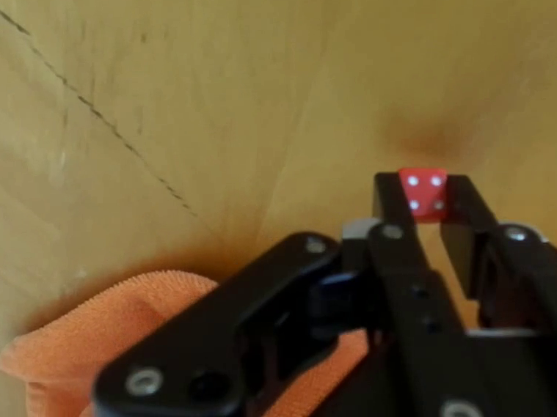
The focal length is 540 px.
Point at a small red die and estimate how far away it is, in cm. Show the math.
Pixel: (424, 190)
Endpoints: (423, 168), (423, 223)
Size in pixels = 223 − 168 = 55 px
Real size ≈ 1.7 cm
Depth = focal length × real size ÷ size in pixels = 540 × 1.7 ÷ 55 = 16.7 cm
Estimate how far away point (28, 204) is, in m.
0.221
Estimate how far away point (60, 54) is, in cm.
17.6
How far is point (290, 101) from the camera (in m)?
0.176
